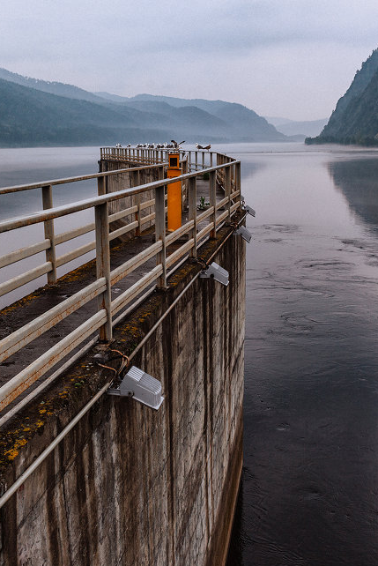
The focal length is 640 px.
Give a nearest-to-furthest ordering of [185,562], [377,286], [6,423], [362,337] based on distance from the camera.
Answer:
[6,423] < [185,562] < [362,337] < [377,286]

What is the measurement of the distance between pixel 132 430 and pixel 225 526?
6.88m

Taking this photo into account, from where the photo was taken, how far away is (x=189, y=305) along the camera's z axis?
24.1 ft

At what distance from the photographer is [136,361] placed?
204 inches

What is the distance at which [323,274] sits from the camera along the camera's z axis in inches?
1435

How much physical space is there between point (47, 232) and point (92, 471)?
3.16 m

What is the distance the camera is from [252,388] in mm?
19934

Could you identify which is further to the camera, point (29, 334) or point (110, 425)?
point (110, 425)

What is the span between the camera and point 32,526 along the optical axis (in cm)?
332

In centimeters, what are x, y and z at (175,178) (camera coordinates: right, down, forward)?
(-14, -109, 670)

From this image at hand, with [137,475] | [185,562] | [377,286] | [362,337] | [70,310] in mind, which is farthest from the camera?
[377,286]

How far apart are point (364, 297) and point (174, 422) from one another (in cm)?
2613

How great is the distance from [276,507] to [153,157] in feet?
107

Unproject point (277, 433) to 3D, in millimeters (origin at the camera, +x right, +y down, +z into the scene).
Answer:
(2369, 4000, 16875)

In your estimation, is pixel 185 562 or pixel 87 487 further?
pixel 185 562

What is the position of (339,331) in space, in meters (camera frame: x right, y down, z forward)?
(6.09, 1.98, 25.71)

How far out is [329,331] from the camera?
25841 millimetres

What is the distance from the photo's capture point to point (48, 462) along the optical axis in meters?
3.51

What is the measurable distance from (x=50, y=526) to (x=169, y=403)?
9.62ft

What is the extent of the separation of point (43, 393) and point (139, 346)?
4.41ft

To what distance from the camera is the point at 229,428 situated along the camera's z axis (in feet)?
38.1

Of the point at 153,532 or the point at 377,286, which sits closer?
the point at 153,532

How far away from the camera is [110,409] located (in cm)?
457
